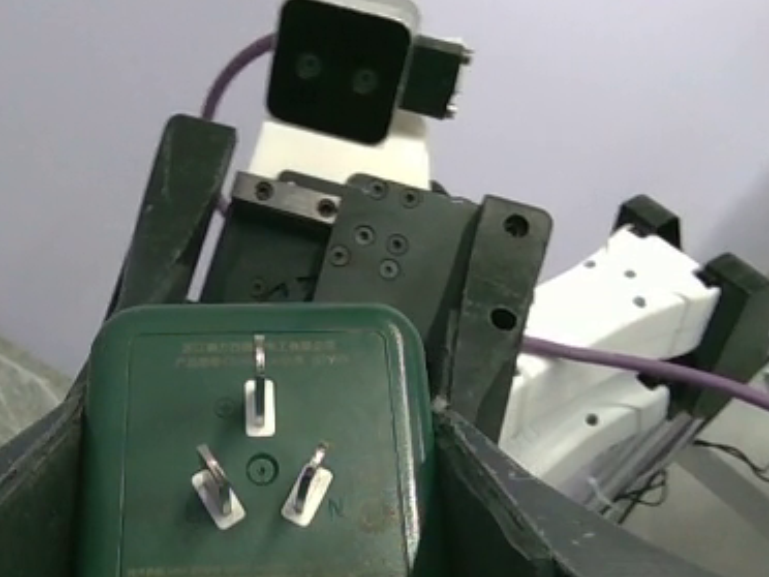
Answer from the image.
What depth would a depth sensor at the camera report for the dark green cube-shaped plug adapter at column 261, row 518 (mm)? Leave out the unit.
115
